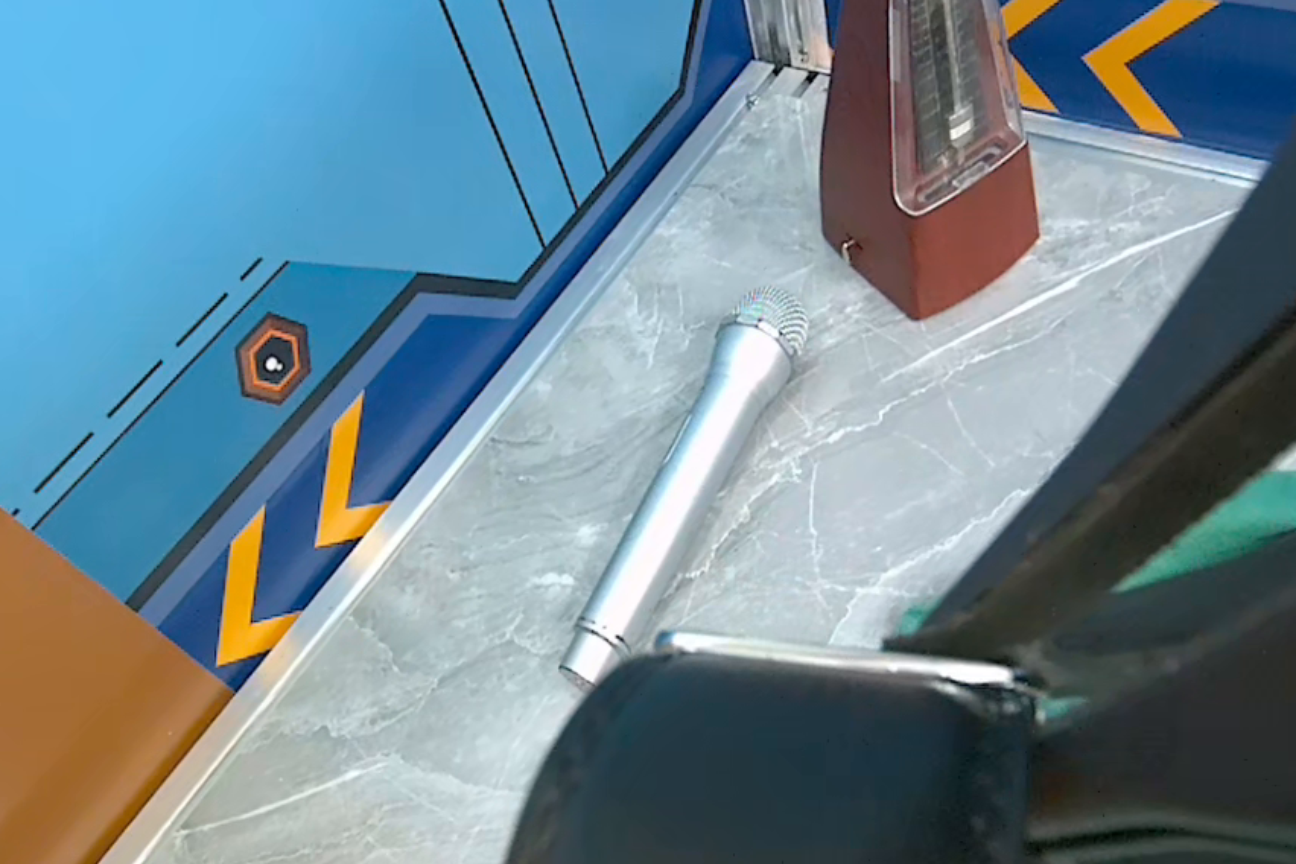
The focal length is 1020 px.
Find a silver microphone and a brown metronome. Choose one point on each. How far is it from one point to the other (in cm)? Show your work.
Silver microphone: at (759, 338), depth ≈ 55.9 cm
Brown metronome: at (922, 174), depth ≈ 54.3 cm
Difference across the image ≈ 11.6 cm
Depth difference = 55.9 - 54.3 = 1.6 cm
Straight-line distance = √(difference across the image² + depth difference²) = √(11.6² + 1.6²) = 11.7 cm
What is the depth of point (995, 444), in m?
0.539
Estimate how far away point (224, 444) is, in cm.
53.4
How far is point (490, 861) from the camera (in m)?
0.484
